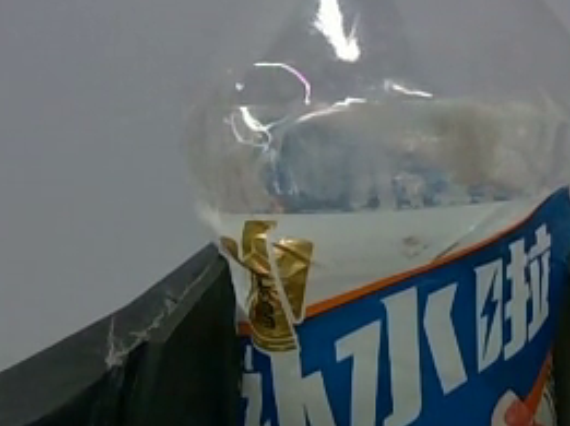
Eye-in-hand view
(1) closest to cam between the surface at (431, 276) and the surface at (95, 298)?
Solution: the surface at (431, 276)
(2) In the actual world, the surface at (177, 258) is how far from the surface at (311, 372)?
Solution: 40.2 centimeters
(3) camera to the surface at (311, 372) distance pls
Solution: 11.5 centimeters
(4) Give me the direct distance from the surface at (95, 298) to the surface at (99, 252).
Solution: 2.8 centimeters
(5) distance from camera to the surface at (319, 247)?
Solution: 11.1 centimeters
